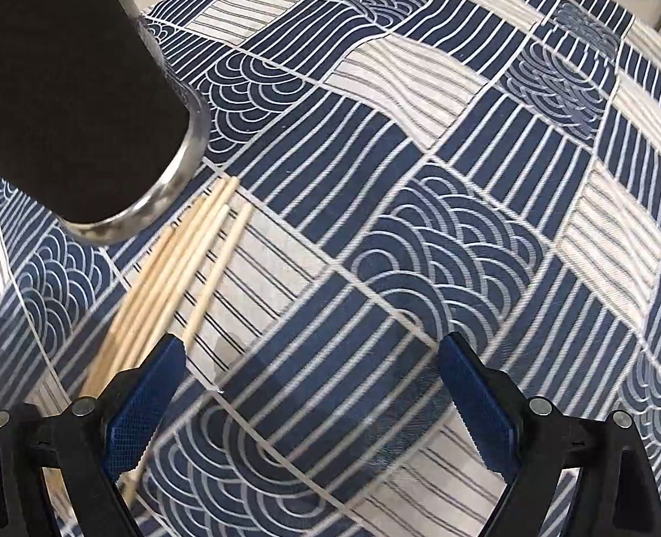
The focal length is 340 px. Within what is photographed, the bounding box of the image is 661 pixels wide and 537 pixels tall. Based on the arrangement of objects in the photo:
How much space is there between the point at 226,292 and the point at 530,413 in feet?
0.405

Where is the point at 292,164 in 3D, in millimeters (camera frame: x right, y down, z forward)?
(-18, -50, 156)

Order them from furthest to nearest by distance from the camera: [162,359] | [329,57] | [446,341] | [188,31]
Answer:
1. [188,31]
2. [329,57]
3. [446,341]
4. [162,359]

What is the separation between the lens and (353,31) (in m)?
0.181

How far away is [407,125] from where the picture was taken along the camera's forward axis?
0.157 m

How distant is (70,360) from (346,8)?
0.288 m

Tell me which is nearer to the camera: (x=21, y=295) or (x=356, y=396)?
(x=356, y=396)

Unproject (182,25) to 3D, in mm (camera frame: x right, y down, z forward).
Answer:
(-121, -201, 205)

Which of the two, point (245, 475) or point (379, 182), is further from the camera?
point (379, 182)

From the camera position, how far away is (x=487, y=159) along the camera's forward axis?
0.150 meters

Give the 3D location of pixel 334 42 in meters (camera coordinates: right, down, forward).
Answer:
(0.005, -0.142, 0.178)

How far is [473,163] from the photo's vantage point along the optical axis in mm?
150

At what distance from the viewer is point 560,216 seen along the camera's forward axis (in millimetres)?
139

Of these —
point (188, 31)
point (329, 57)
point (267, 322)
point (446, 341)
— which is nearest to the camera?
point (446, 341)

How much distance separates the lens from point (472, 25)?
0.177 m

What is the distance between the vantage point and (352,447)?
0.398 feet

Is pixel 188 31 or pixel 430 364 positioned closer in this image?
pixel 430 364

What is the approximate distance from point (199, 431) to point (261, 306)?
0.063 meters

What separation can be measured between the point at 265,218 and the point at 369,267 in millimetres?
52

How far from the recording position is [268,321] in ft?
0.450

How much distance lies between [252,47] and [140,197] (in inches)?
5.02

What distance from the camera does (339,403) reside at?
0.415 ft

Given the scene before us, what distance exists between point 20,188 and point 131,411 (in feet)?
0.420
